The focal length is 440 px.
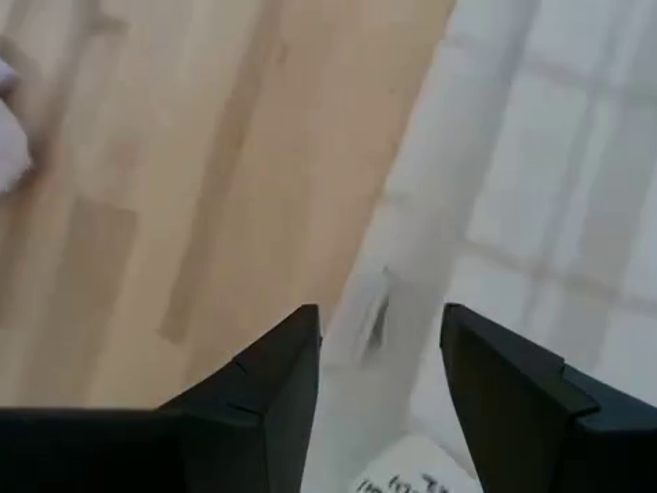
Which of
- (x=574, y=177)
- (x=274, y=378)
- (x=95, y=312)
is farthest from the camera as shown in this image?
(x=95, y=312)

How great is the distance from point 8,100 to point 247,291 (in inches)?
7.43

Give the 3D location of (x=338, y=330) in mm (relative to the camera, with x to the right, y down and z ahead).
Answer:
(5, 38, 199)

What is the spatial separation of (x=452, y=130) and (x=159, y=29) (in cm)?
16.8

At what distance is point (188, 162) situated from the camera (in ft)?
0.74

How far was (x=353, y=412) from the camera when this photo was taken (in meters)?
0.19

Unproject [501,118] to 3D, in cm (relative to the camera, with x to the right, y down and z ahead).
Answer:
(7.7, -5.7, 19.6)

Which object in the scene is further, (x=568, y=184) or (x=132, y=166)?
(x=132, y=166)

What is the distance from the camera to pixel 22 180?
24.8 centimetres

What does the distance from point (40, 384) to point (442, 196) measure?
0.23 meters

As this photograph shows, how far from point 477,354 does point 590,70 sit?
0.17 meters

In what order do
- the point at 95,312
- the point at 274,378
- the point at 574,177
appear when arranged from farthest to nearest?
the point at 95,312 → the point at 574,177 → the point at 274,378

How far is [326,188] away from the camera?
0.21 meters

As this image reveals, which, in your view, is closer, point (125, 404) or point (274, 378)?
point (274, 378)

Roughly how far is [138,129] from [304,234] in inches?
4.32

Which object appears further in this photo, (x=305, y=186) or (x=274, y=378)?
(x=305, y=186)

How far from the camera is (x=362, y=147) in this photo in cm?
20.8

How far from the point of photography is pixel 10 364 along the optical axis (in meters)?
0.23

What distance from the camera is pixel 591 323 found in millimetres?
178

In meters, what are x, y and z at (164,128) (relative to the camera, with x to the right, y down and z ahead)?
(-0.086, -0.062, 0.232)

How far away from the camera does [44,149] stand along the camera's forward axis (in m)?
0.25

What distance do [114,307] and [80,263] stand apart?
0.105ft

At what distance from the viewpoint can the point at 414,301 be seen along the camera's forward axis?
7.64 inches
